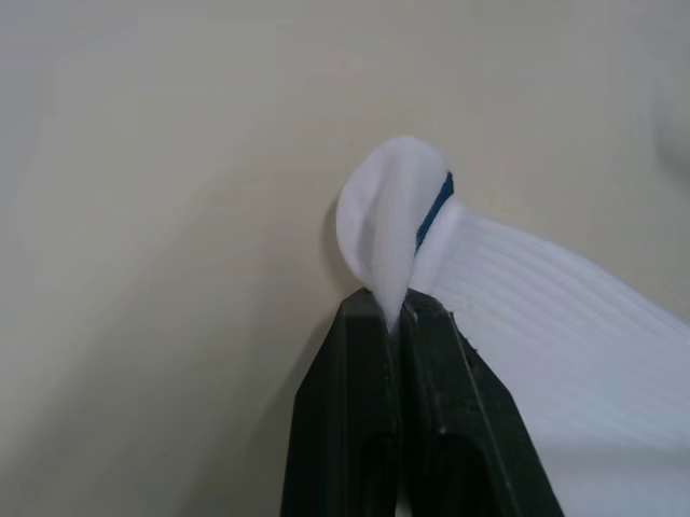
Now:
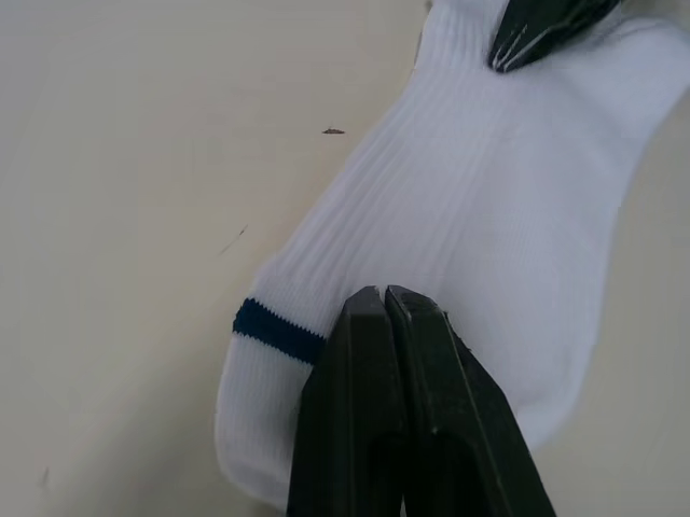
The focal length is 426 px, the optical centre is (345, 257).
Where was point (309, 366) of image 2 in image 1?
moved
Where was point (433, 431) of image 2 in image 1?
on the gripper
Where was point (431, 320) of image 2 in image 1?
on the gripper
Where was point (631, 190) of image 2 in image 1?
out of view
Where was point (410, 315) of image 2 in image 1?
on the gripper
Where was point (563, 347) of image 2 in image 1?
out of view
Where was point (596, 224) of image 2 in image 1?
out of view
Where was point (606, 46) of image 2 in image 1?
out of view
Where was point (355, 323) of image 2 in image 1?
on the gripper
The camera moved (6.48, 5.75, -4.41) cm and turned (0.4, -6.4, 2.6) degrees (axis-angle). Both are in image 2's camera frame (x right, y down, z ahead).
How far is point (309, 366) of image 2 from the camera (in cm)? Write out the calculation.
Match in image 1: it moved, so can't triangulate
Depth by eye ~ 8.3 cm
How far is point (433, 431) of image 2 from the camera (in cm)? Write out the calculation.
Match in image 1: it moves with the camera, so can't triangulate
Depth by eye ~ 5.5 cm
